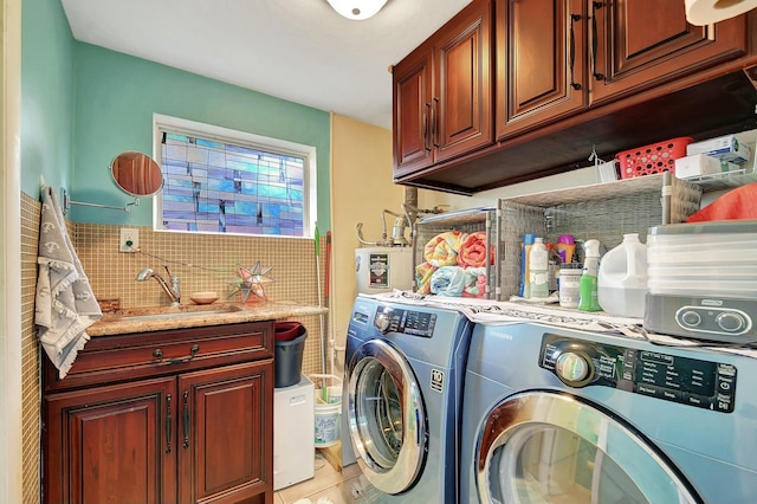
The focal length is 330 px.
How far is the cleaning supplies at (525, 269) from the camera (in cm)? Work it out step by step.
Opposite edges: (530, 233), (519, 296)
Real size: about 26.8 cm
Apparent size = sqrt((530 - 519)^2 + (296 - 233)^2) = 64 px
Distance from the camera = focal length * real size / apparent size = 330 * 26.8 / 64 = 138.2 cm
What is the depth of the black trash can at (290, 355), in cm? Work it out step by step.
Opposite edges: (290, 321), (290, 386)
Real size: about 34.4 cm
Apparent size = 386 - 321 = 65 px
Distance from the camera = focal length * real size / apparent size = 330 * 34.4 / 65 = 174.6 cm
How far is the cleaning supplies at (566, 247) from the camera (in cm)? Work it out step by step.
Opposite edges: (566, 233), (566, 263)
Real size: about 12.3 cm
Apparent size = 263 - 233 = 30 px
Distance from the camera = focal length * real size / apparent size = 330 * 12.3 / 30 = 135.3 cm
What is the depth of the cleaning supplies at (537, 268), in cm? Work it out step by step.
Opposite edges: (539, 237), (538, 299)
Real size: about 24.4 cm
Apparent size = sqrt((539 - 538)^2 + (299 - 237)^2) = 62 px
Distance from the camera = focal length * real size / apparent size = 330 * 24.4 / 62 = 129.9 cm
